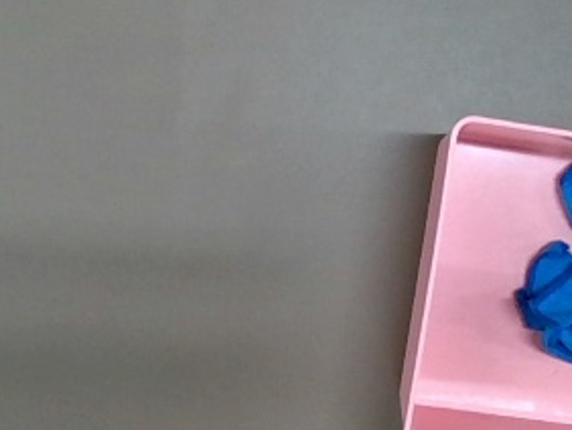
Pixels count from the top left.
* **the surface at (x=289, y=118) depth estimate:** 61.9 centimeters
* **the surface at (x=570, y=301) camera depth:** 59.5 centimeters
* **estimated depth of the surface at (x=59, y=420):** 65.0 centimeters
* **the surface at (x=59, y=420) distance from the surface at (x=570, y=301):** 42.4 centimeters
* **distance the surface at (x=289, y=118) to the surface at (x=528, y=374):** 28.6 centimeters
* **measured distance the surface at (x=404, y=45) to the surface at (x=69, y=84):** 26.1 centimeters
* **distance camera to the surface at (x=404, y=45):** 61.0 centimeters
